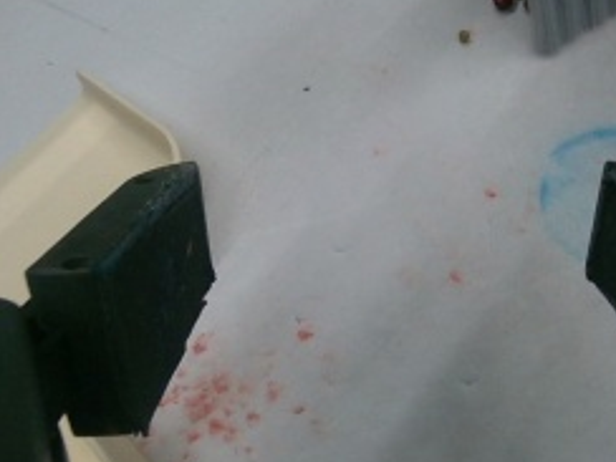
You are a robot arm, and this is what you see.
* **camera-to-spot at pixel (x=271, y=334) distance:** 161 millimeters
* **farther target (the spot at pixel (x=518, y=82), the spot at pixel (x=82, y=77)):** The spot at pixel (x=82, y=77)
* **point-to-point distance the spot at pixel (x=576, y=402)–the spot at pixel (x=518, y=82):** 106 millimeters
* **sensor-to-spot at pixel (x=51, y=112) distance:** 251 millimeters
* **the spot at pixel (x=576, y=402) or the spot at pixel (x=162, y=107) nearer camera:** The spot at pixel (x=576, y=402)
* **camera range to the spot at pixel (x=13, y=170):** 231 millimeters
